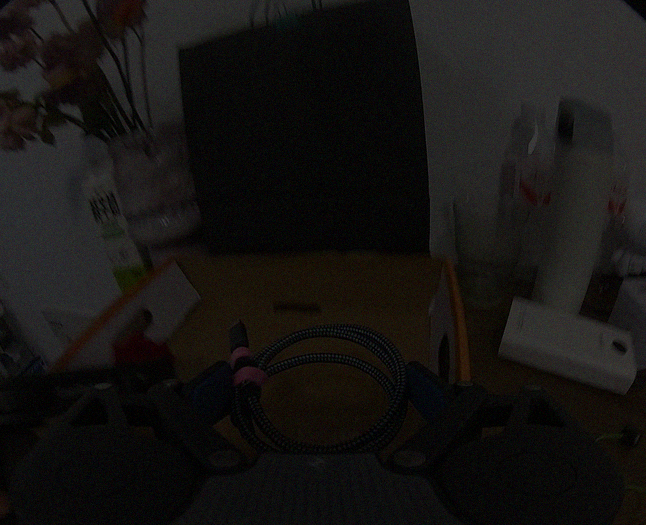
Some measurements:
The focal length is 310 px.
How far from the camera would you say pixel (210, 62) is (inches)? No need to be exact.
11
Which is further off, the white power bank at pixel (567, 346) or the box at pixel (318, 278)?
box
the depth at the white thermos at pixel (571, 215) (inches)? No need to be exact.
9
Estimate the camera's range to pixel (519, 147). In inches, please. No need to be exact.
12
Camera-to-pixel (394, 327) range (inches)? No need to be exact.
12
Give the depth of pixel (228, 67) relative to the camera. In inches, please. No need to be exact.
11
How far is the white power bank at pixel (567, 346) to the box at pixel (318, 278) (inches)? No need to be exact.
10
